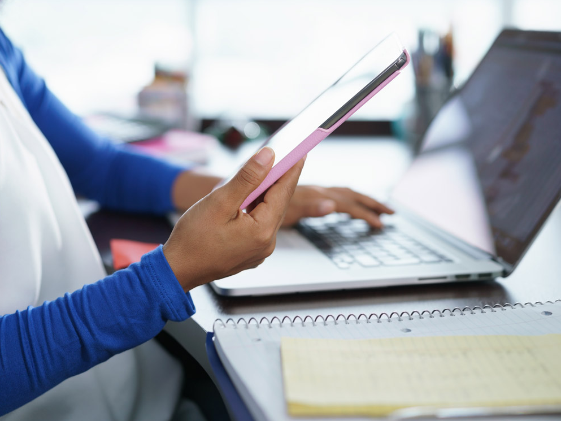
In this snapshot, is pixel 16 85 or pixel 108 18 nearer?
pixel 16 85

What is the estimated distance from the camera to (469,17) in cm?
173

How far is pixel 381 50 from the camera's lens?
61 cm

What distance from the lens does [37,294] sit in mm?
651

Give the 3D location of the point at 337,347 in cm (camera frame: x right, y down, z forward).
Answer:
(4, 10, 45)

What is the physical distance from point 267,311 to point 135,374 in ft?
0.81

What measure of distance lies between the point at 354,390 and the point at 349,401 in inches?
0.6

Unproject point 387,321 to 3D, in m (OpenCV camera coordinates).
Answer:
(0.09, 0.09, 0.51)

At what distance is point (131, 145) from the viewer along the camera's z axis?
4.08 feet

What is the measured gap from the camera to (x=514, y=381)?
0.40 meters

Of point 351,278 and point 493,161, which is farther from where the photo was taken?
point 493,161

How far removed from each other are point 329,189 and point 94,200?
0.41m

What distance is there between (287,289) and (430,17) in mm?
1337

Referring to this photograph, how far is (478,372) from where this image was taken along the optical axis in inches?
16.2

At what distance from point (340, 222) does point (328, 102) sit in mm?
290

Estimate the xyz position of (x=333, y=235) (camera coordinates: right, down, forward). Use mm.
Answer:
(69, 33, 788)

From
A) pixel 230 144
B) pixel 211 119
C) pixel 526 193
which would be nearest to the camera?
pixel 526 193

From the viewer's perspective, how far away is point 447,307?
0.59 m

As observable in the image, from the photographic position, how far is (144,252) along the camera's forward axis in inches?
29.3

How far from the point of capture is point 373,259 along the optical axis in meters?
0.68

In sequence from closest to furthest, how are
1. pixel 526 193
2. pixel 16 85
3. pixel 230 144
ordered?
pixel 526 193 < pixel 16 85 < pixel 230 144

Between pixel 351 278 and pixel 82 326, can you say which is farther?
pixel 351 278

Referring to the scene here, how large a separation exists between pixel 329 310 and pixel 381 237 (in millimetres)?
223
